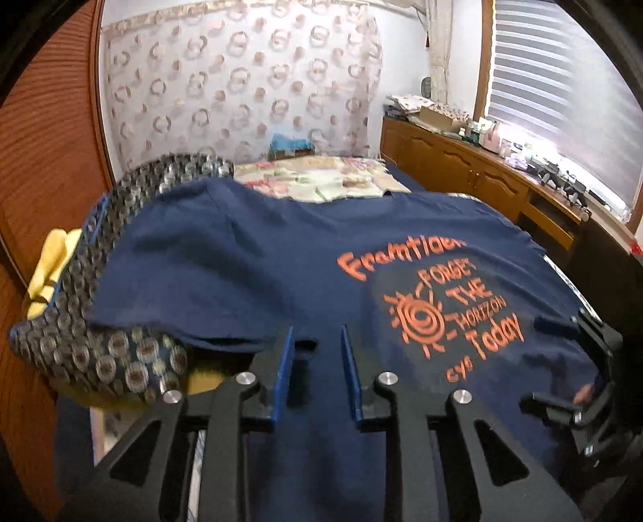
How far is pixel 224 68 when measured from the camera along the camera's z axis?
4.254 feet

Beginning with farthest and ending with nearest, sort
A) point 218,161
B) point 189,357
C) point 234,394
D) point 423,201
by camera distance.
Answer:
point 423,201
point 218,161
point 189,357
point 234,394

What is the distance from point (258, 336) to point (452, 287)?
0.721 ft

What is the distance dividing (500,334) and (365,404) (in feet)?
0.74

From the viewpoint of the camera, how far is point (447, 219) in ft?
1.21

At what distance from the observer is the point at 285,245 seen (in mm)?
283

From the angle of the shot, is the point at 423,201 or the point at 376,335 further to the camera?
the point at 423,201

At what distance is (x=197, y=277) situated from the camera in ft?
0.59

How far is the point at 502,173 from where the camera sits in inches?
42.09

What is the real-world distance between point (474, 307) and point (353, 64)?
217.8 cm

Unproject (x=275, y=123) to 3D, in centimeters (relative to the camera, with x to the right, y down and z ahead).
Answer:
(-35.9, -117.1, 174.5)

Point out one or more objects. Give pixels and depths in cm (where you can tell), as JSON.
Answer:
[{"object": "wooden dresser", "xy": [482, 180], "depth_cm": 122.3}, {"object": "navy T-shirt", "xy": [249, 261], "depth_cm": 21.3}, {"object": "dark patterned pillow", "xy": [80, 321]}, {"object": "yellow plush toy", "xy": [48, 269]}]

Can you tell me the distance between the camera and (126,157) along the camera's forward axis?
4.621 feet

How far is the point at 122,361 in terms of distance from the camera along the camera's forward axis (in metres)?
0.10

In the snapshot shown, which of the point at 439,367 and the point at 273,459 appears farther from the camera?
the point at 439,367

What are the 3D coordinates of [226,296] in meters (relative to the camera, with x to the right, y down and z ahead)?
(-0.073, 0.023, 0.184)

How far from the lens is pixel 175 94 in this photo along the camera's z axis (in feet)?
4.20

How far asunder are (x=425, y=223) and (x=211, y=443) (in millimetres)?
382
